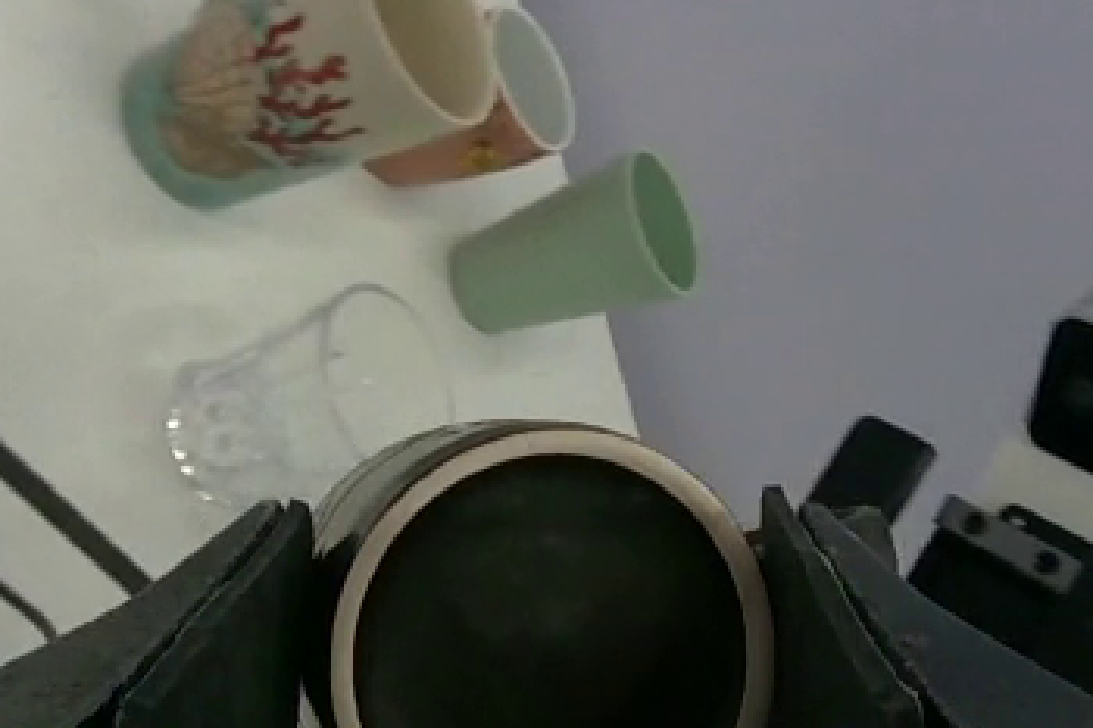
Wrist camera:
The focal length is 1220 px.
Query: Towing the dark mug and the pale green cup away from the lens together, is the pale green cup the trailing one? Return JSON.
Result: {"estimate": "no"}
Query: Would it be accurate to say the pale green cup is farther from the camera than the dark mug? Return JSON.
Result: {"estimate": "yes"}
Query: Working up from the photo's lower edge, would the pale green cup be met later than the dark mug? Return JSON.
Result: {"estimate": "yes"}
